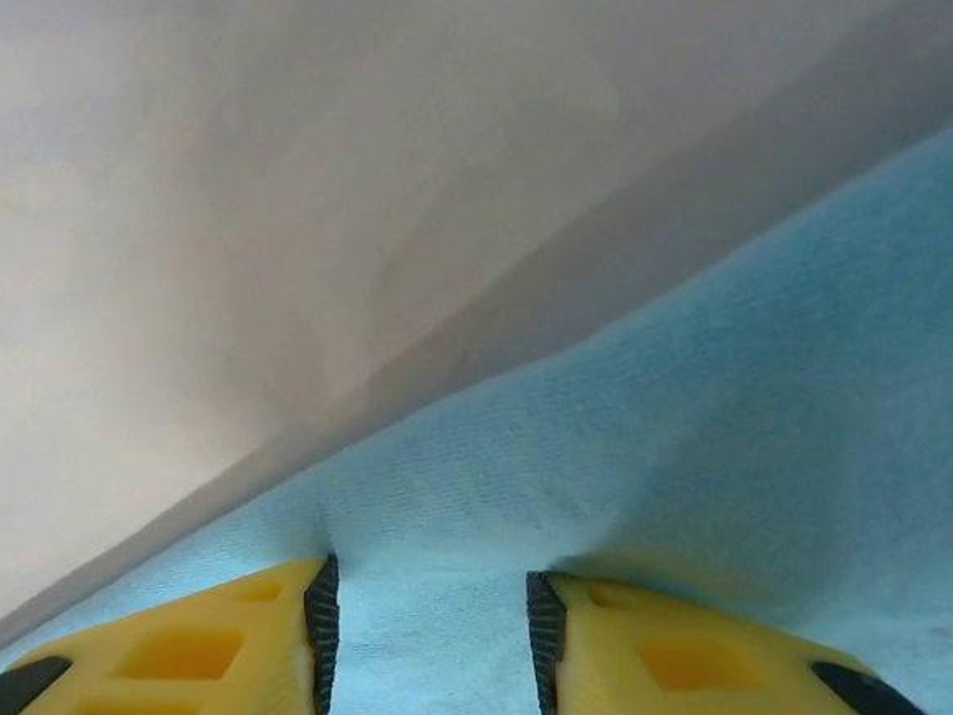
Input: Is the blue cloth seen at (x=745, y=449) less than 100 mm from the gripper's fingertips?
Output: yep
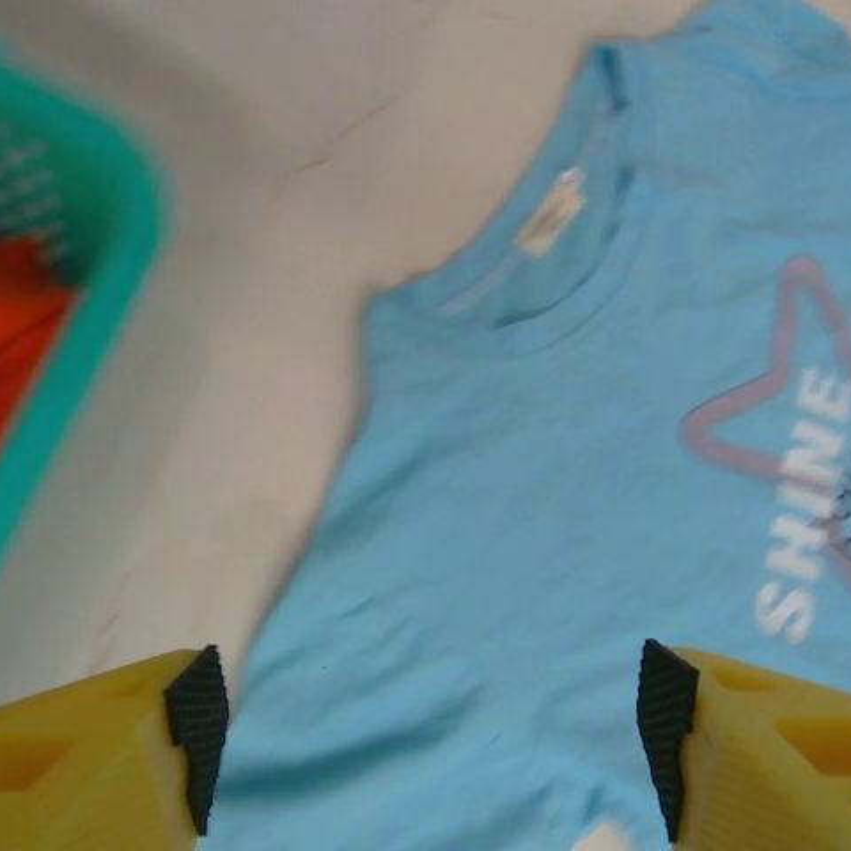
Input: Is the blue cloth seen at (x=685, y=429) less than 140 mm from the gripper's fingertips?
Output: nope
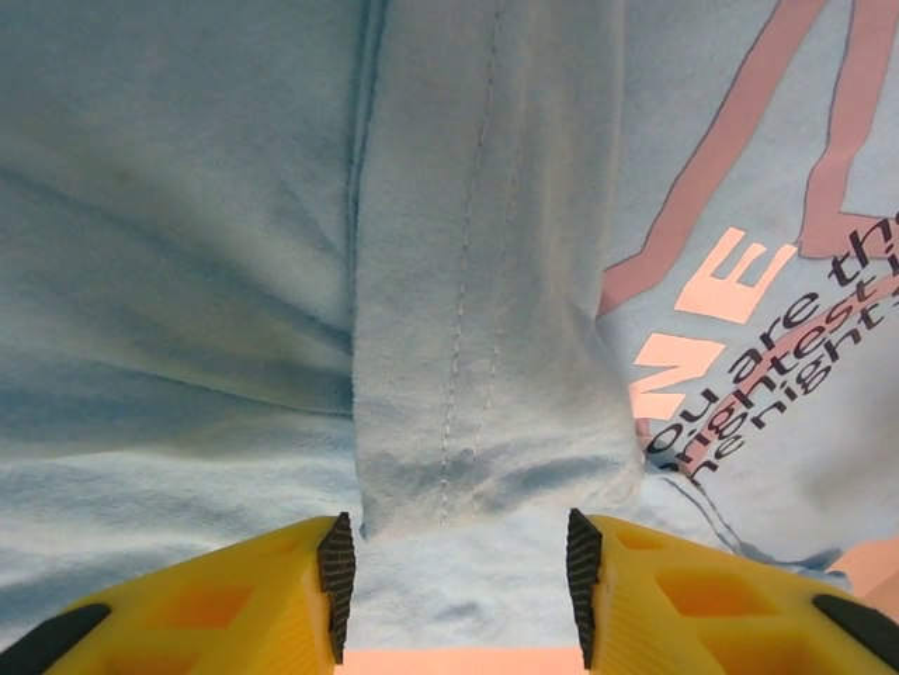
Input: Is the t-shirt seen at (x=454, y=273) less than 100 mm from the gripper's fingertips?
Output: yep
